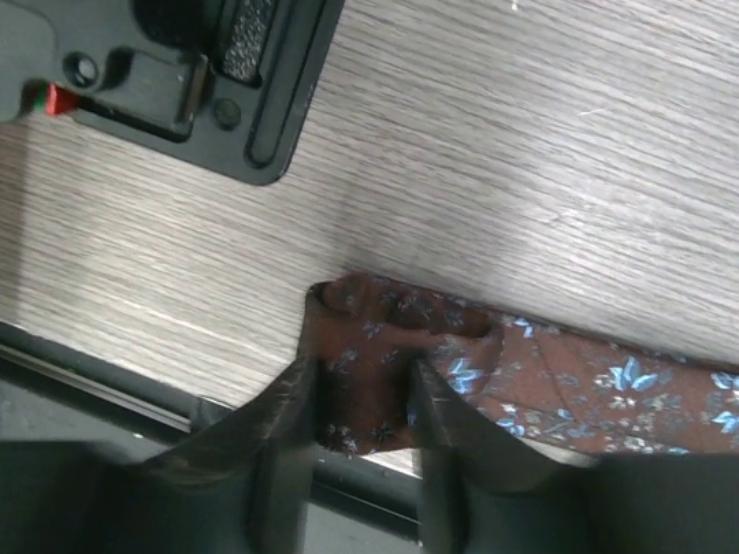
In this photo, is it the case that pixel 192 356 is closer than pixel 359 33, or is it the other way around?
pixel 359 33

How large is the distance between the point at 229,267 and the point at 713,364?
18.2cm

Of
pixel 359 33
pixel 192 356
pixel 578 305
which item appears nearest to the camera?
pixel 359 33

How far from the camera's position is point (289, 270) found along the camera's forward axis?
19.9cm

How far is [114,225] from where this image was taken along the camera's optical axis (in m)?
0.200

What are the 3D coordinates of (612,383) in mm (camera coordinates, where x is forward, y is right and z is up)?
(189, 86, -38)

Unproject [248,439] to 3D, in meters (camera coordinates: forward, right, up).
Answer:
(0.077, -0.017, -0.024)

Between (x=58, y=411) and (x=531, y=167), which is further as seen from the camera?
(x=58, y=411)

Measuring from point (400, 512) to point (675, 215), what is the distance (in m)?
0.163

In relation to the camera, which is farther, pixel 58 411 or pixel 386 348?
pixel 58 411

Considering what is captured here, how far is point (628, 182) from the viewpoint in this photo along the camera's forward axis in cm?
17.9

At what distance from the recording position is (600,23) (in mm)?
166

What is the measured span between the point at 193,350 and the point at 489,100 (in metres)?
0.145

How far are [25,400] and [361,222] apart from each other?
0.167 m

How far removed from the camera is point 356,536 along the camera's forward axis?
235 mm

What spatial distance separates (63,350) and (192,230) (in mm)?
84

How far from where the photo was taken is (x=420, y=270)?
195 mm

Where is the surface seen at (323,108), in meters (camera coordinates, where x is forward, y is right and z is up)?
(0.181, -0.015, 0.057)

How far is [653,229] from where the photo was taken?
183 mm

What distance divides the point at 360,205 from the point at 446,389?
97 mm

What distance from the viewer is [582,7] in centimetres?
16.5

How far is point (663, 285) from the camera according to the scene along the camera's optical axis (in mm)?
189

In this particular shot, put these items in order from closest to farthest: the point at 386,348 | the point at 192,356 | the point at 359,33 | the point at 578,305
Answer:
the point at 386,348, the point at 359,33, the point at 578,305, the point at 192,356
